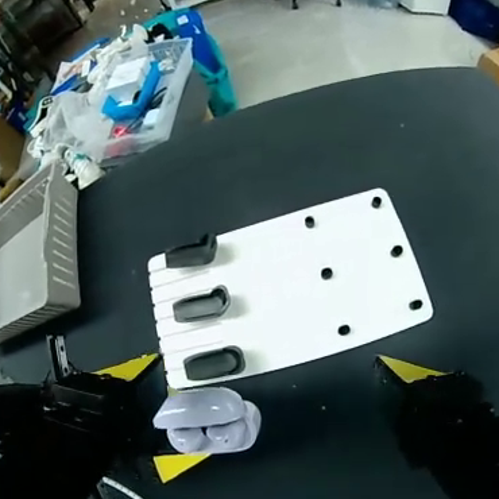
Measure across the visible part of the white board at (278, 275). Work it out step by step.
Physical span ≈ 15.9 cm
Opposite edges: (262, 223), (306, 362)
Span in the image = √((306 - 262)² + (362 - 223)²) = 146 px
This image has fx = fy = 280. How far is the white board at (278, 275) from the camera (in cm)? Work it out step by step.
Distance from the camera = focal length · physical span / span in the image = 280 · 15.9 / 146 = 30.5 cm
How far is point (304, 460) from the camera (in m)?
0.24
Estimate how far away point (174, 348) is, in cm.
29.7
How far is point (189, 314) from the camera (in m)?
0.28
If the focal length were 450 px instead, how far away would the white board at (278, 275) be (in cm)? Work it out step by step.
Distance from the camera = focal length · physical span / span in the image = 450 · 15.9 / 146 = 49.0 cm
